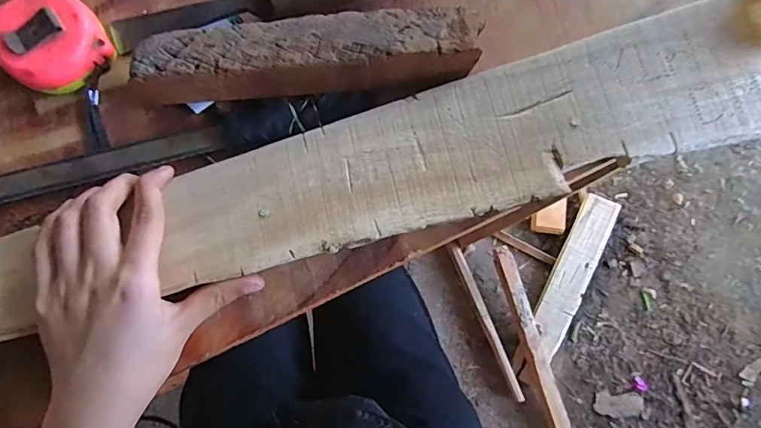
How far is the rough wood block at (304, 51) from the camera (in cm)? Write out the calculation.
Opposite edges: (127, 70), (478, 44)
True size ≈ 22.7 cm
Size in pixels = √((478 - 127)² + (70 - 44)²) = 352 px
Focal length ≈ 470 px
Depth = focal length · true size / size in pixels = 470 · 22.7 / 352 = 30.3 cm
